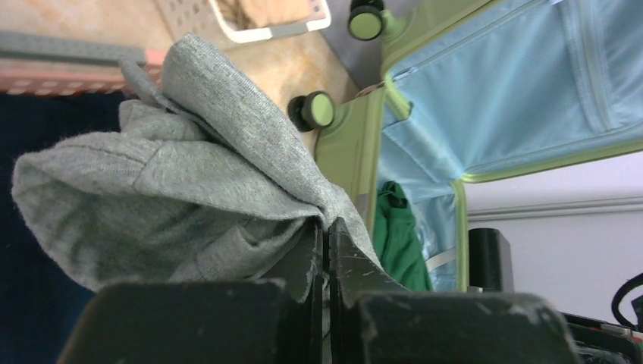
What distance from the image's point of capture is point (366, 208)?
39.1cm

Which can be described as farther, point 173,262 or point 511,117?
point 511,117

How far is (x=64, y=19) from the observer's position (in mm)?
269

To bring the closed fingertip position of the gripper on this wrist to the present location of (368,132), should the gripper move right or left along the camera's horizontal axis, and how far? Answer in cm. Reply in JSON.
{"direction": "right", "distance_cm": 5.7}

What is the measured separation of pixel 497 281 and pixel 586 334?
0.579 meters

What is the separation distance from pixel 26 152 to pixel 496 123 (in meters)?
0.642

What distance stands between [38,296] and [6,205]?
0.062 meters

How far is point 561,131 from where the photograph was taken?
0.568 m

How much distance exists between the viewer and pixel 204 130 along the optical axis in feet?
0.389

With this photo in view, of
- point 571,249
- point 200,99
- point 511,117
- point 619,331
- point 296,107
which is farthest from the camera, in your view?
point 571,249

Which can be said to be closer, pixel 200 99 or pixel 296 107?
pixel 200 99

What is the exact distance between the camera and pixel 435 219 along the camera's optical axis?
2.472 feet

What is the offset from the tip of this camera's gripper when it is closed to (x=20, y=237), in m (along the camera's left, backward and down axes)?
(0.199, -0.061, 0.017)

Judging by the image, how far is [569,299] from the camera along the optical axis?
79.6cm

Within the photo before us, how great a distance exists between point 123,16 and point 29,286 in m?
0.245

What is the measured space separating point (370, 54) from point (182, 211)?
1.924ft

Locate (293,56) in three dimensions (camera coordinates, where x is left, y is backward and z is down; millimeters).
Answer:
(52, -512, -197)

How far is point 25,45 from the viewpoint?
7.15 inches

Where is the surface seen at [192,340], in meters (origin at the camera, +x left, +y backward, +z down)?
(0.012, -0.030, 0.015)

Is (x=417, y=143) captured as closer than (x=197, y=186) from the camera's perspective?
No

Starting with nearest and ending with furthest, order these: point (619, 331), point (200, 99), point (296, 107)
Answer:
point (200, 99) < point (619, 331) < point (296, 107)

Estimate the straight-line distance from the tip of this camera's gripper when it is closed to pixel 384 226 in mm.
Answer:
361

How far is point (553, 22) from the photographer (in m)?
0.426

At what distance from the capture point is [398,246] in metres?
0.487

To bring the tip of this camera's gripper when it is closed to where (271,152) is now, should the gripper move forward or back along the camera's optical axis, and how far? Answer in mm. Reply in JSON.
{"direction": "back", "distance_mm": 35}

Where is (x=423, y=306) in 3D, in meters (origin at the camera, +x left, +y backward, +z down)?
(-0.009, -0.032, 0.012)
